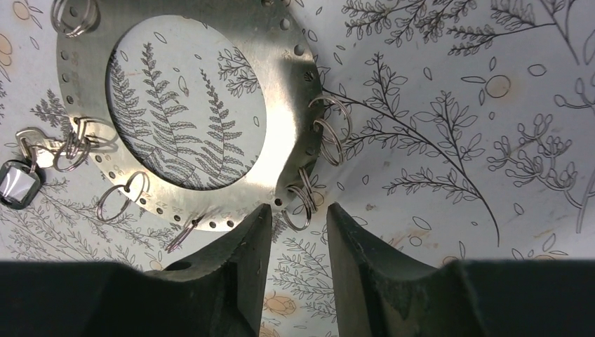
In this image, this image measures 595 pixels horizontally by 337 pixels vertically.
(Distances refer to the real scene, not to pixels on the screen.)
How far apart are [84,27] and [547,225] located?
23.5 cm

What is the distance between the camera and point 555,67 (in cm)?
11.4

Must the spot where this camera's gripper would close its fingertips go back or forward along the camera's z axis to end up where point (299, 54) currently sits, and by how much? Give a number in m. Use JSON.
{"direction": "back", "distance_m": 0.019}

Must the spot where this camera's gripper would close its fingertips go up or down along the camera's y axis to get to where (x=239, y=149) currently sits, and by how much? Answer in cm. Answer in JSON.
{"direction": "up", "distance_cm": 3.0}

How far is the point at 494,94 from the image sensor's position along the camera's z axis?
122 millimetres

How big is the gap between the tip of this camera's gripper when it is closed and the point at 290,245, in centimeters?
3.5

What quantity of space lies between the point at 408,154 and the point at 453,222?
1.68 inches

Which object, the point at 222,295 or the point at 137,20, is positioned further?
the point at 137,20

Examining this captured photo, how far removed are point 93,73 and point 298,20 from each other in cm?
10.6

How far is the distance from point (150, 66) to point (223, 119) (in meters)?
0.04

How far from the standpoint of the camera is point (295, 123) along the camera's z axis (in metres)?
0.14

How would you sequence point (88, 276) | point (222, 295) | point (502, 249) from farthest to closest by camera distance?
point (502, 249) → point (222, 295) → point (88, 276)

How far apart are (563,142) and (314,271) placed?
13.4 cm

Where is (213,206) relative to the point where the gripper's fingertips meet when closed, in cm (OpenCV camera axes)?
(-4.8, 0.1, 2.2)

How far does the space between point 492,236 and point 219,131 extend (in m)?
0.14

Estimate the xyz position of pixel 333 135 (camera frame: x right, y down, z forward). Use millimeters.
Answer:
(15, -17, 142)

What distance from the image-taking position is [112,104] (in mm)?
159

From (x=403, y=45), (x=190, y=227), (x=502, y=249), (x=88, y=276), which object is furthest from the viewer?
(x=190, y=227)

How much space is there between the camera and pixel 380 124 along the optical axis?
0.14 m

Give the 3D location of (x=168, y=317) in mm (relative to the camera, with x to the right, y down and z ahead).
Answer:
(-19, 21, 43)

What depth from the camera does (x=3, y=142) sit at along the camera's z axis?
0.18 m

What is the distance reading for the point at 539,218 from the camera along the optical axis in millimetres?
139

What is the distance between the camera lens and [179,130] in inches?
6.20

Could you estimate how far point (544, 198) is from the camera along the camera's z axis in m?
0.14

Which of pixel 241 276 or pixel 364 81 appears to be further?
pixel 364 81

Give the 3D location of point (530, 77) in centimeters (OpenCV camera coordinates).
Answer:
(9.0, -3.7, 11.7)

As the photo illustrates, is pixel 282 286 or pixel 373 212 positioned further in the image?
pixel 282 286
